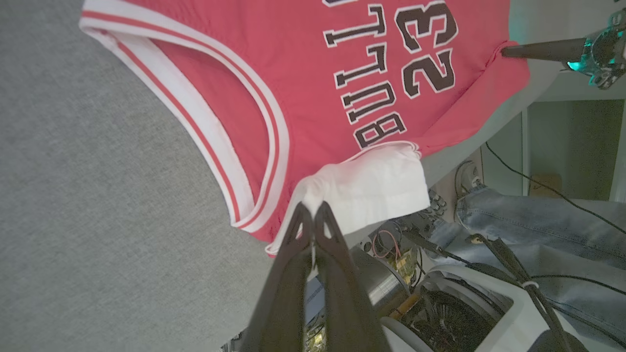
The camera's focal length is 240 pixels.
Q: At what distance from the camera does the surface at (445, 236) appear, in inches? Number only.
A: 31.2
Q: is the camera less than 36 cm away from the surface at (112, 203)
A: Yes
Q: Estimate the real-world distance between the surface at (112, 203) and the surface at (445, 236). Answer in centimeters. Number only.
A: 87.3
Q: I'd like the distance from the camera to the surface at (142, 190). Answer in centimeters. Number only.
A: 16.2
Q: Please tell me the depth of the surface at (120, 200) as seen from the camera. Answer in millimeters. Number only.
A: 158
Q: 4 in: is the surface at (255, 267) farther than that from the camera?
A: Yes
